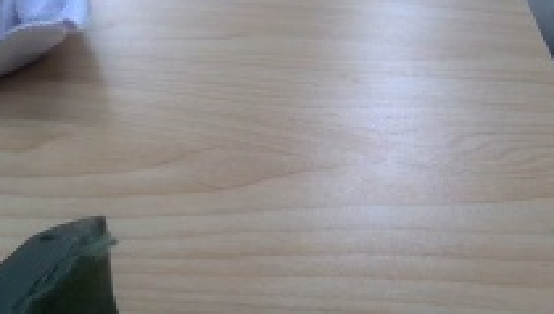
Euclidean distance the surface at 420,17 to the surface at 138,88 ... 15.6 cm
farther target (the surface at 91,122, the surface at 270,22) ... the surface at 270,22
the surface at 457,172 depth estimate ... 20.4 cm
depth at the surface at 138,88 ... 24.9 cm
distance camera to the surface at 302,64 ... 26.8 cm
